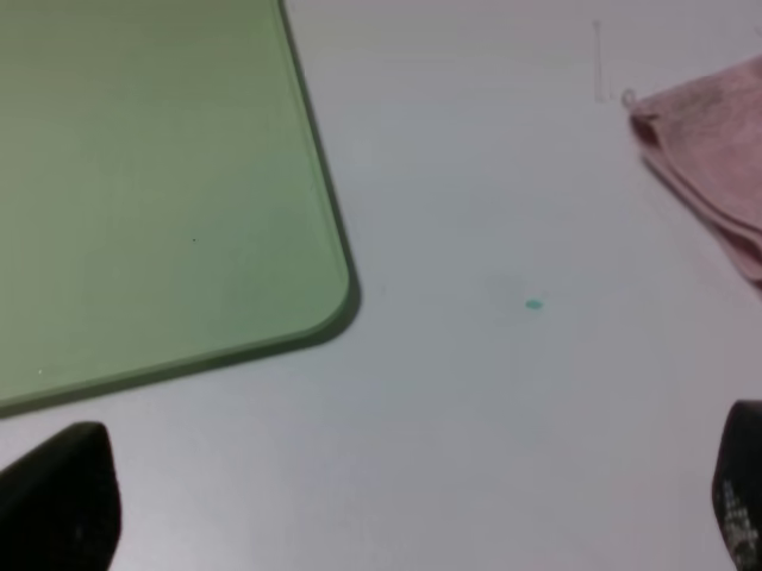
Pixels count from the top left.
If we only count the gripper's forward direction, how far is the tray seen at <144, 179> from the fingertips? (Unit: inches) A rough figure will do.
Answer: Approximately 14 inches.
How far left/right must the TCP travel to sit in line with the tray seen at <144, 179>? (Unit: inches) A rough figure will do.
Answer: Left by 6 inches.
